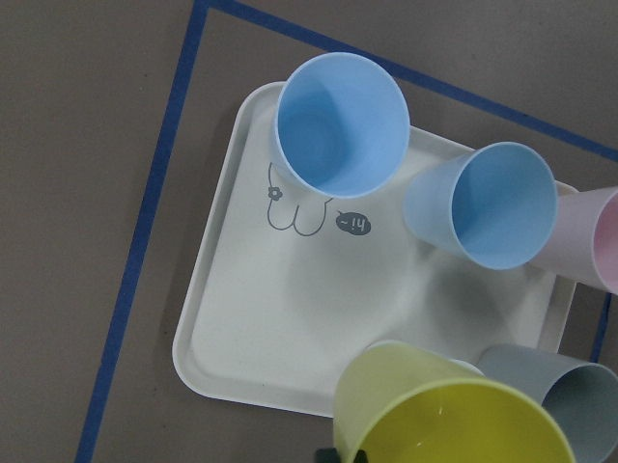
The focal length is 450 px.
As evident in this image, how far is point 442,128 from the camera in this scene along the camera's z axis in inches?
13.83

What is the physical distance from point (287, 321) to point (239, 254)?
0.060 metres

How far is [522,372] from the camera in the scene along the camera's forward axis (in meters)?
0.322

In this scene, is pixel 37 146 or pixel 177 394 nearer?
pixel 37 146

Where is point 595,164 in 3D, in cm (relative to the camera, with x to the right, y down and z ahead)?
(25.0, -6.1, 39.1)

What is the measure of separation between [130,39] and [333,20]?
139 mm

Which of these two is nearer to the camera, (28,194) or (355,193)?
(355,193)

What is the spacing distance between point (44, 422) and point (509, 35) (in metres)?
0.441

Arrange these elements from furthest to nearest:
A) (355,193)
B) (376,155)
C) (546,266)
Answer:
(546,266)
(376,155)
(355,193)

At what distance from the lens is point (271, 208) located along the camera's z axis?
1.039ft

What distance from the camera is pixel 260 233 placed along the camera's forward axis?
0.316 meters

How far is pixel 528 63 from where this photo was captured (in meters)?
0.367

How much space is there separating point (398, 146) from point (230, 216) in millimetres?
124

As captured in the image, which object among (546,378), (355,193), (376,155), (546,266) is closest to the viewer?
(355,193)

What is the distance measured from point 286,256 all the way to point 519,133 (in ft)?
0.720

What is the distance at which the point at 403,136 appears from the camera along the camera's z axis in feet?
0.833

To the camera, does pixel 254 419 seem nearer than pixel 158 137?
No

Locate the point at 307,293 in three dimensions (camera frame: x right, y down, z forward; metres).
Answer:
(-0.001, 0.043, 0.327)

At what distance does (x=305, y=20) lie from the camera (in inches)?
12.48

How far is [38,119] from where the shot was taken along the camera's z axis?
10.90 inches

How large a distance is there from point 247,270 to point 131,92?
14.0cm

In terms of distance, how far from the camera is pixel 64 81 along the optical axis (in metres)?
0.279

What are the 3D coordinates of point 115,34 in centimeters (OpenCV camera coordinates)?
(-12.4, -12.8, 28.5)
